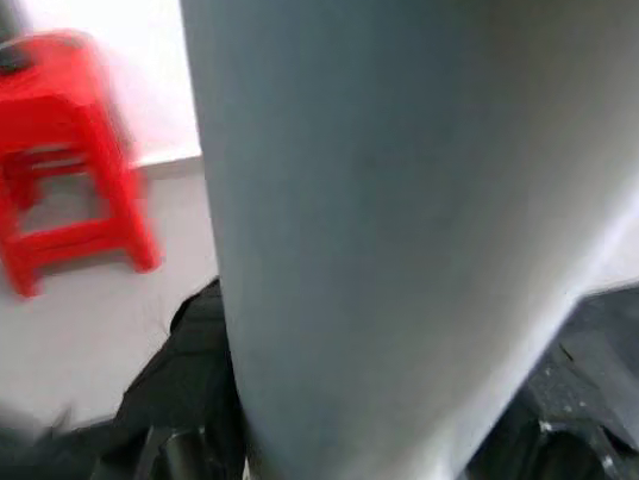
camera depth of the surface at x=637, y=14 = 3.7 centimeters
deeper of the surface at x=359, y=56 and the surface at x=345, y=467 = The surface at x=345, y=467
the surface at x=377, y=284 depth from viewpoint = 5.3 centimeters
the surface at x=345, y=467 ↔ the surface at x=637, y=14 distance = 5.7 centimeters
